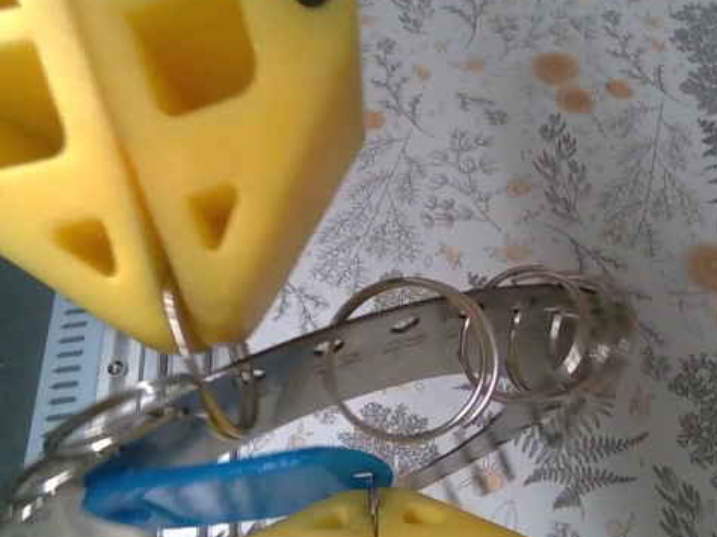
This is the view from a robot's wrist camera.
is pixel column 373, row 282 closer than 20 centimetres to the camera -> no
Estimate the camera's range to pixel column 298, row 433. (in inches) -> 13.8 inches
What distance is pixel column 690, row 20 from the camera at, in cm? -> 51.9 centimetres
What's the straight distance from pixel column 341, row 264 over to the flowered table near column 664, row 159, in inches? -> 10.0 inches
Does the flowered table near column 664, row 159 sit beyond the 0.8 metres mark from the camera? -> no
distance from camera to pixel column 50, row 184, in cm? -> 5.6 centimetres
